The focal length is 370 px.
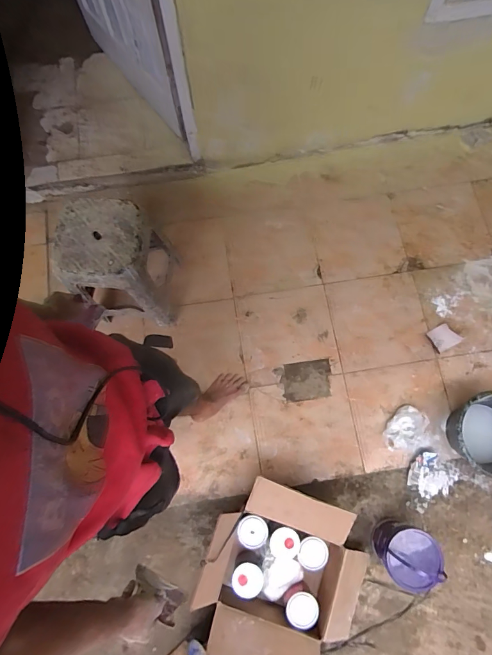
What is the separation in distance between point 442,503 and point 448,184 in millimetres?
1408

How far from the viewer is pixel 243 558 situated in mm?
1316

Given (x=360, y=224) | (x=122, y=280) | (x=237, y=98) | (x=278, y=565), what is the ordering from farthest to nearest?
(x=360, y=224) → (x=237, y=98) → (x=278, y=565) → (x=122, y=280)

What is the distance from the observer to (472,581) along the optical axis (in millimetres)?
1344

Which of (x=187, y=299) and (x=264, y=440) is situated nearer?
(x=264, y=440)

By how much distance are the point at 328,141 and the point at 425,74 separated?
0.446 metres

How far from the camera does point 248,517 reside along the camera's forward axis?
128.3cm

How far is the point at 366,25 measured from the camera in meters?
1.291

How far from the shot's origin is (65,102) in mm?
1860

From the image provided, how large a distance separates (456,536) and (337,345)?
0.833 m

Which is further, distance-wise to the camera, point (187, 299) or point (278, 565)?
point (187, 299)

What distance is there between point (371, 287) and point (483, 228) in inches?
24.74

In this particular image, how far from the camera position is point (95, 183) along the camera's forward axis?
69.56 inches

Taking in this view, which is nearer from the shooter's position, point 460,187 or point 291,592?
point 291,592

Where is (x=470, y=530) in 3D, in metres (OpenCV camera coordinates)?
(0.840, 0.761, 1.381)

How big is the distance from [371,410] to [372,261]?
0.644m

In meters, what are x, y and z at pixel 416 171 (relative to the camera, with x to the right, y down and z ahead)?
(0.813, -0.748, 1.763)

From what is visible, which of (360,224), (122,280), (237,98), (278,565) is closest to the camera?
(122,280)

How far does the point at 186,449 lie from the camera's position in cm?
145.9

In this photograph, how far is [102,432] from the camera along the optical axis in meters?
0.457

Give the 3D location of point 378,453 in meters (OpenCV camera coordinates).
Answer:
(0.516, 0.491, 1.439)

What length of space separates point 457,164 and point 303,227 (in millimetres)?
812

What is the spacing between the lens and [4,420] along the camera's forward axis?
267 millimetres
